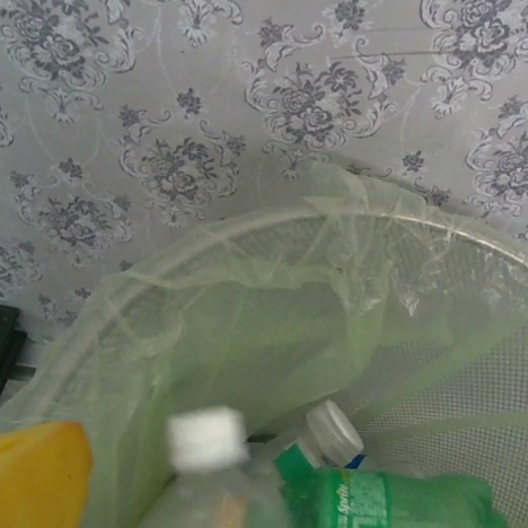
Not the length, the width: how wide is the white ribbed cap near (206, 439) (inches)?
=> The true width of the white ribbed cap near (206, 439) is 1.3 inches.
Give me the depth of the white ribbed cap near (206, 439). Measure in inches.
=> The camera sees the white ribbed cap near (206, 439) at a depth of 8.7 inches.
